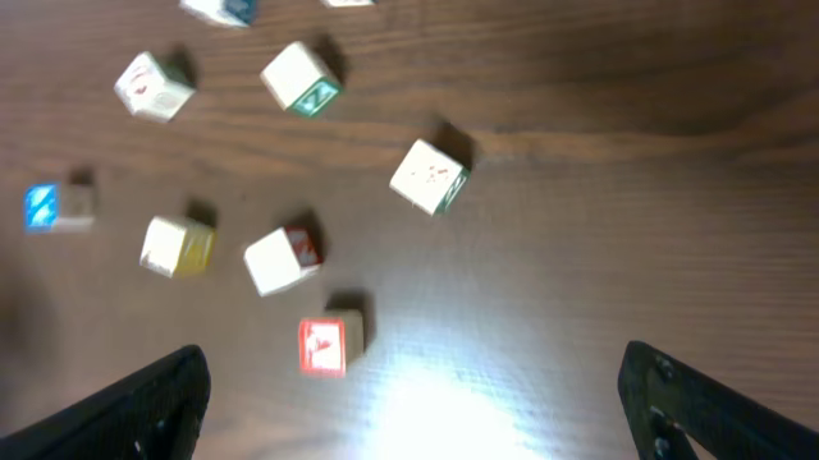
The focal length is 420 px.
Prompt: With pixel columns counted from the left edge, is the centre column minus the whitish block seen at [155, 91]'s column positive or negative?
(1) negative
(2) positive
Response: 2

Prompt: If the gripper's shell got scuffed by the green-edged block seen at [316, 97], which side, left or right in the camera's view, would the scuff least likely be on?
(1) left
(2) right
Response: 2

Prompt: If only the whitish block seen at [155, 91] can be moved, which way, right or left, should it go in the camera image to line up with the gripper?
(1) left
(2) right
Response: 2

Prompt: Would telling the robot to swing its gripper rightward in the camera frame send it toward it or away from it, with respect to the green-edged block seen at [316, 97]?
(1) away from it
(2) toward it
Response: 1

